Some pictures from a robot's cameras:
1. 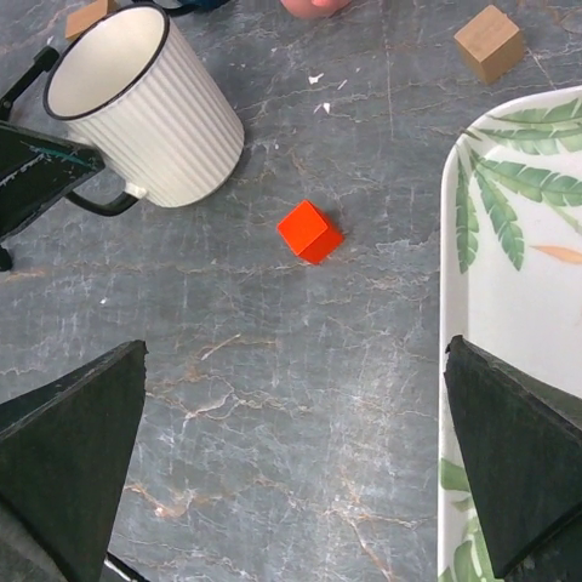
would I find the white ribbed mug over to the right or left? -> Left
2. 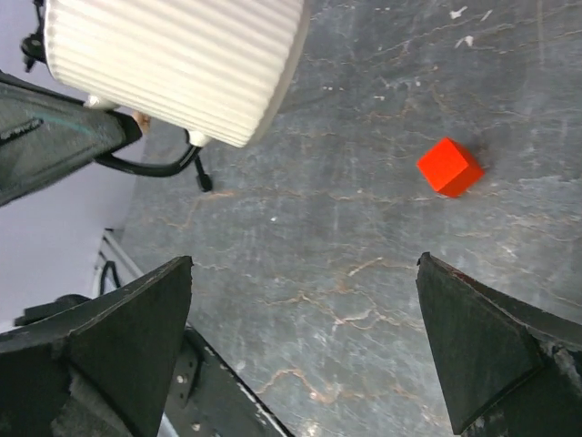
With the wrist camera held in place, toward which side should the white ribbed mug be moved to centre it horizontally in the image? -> Right
